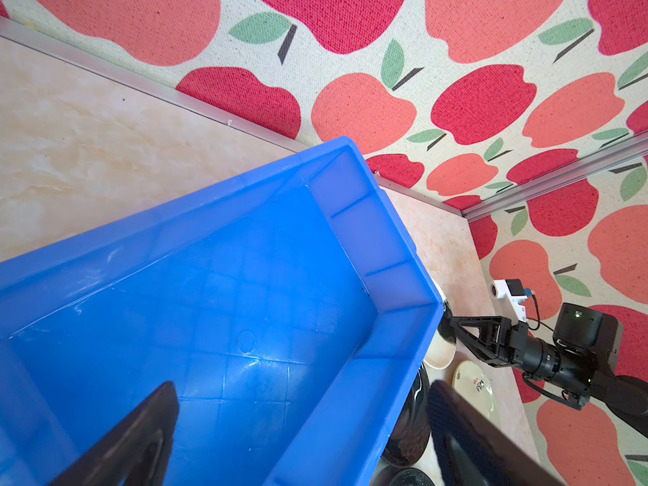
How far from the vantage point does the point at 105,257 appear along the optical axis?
0.523 feet

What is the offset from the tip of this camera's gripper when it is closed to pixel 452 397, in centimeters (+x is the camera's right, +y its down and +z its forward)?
(4.6, -0.6, -1.0)

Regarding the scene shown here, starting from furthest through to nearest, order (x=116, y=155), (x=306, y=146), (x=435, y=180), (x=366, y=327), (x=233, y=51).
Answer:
(x=435, y=180), (x=306, y=146), (x=366, y=327), (x=233, y=51), (x=116, y=155)

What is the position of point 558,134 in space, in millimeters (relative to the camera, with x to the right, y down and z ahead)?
(464, -202, 574)

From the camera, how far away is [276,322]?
0.986ft

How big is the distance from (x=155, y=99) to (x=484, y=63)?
0.438 meters

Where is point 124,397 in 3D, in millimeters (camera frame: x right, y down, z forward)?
(-152, 110, 198)

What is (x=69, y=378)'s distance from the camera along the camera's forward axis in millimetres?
182

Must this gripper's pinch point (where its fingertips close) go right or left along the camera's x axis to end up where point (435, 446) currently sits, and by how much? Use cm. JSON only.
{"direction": "right", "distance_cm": 4.4}

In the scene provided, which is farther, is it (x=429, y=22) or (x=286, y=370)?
(x=429, y=22)

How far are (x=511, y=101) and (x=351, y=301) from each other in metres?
0.413

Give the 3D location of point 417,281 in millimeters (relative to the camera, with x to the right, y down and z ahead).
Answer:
(120, 47, 365)

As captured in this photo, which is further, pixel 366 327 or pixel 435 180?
pixel 435 180

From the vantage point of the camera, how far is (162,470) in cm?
8.1

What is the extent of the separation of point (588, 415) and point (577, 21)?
0.696 metres

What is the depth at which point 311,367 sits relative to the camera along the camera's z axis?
0.314m

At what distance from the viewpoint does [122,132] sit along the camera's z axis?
0.259 m

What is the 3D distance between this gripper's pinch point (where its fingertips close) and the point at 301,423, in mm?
228

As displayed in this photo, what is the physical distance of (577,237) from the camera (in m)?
0.668

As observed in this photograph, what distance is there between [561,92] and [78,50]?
26.91 inches

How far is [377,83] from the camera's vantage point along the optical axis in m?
0.390

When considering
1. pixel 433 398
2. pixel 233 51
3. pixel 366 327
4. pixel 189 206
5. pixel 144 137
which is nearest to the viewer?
pixel 433 398

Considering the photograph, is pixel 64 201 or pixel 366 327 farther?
pixel 366 327

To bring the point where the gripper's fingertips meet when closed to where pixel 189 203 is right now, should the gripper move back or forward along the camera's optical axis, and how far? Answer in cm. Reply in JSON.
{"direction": "forward", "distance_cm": 8.8}

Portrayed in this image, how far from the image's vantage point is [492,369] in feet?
2.005

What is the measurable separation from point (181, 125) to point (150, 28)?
3.66 inches

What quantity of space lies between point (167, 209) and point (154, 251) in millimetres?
59
